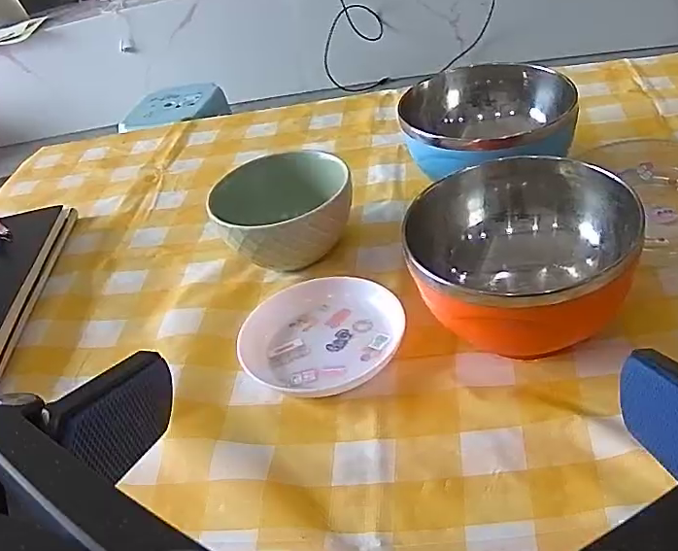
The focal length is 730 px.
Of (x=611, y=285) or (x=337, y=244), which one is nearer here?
(x=611, y=285)

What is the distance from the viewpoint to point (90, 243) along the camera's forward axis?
22.40 inches

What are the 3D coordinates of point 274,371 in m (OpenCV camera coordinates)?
(-0.037, 0.055, 0.410)

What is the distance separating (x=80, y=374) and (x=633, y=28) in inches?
62.03

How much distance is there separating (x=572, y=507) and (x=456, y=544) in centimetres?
5.4

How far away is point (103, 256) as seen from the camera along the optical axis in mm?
547

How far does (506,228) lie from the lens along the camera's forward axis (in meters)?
0.40

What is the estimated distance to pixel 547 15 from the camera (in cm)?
157.7

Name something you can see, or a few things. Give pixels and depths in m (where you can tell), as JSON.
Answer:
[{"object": "green bowl", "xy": [281, 208]}, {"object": "orange steel-lined bowl", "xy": [524, 261], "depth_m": 0.387}, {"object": "small pink plate", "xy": [322, 336], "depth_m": 0.425}, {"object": "blue steel-lined bowl", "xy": [490, 120]}]

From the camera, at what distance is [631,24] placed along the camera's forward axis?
1570mm

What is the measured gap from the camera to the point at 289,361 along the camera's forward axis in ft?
1.35

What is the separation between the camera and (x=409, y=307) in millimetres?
434

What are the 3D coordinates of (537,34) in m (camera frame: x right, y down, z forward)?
(0.470, -0.567, 1.608)

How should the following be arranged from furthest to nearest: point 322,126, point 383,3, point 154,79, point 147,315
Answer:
1. point 154,79
2. point 383,3
3. point 322,126
4. point 147,315

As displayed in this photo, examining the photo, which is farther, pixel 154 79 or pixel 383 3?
pixel 154 79

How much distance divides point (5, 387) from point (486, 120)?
38.6 cm

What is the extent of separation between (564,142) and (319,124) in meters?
0.27

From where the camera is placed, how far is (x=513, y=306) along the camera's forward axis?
326 millimetres
